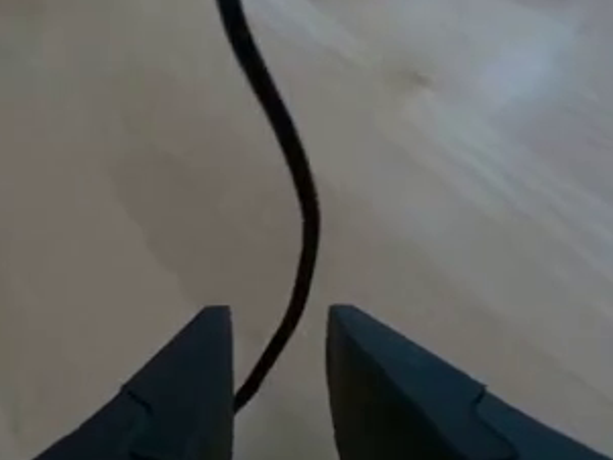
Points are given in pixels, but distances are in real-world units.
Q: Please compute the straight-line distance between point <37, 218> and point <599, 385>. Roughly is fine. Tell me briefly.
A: That's roughly 125 mm.
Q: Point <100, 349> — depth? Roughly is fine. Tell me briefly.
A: Maybe 133 mm.
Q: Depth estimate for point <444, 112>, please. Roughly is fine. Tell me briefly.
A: Roughly 173 mm.
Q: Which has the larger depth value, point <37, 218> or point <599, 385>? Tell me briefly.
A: It's point <37, 218>.
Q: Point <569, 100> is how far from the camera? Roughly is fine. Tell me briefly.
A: Roughly 173 mm.
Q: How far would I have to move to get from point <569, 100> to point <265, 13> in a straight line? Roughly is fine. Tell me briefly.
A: My estimate is 92 mm.
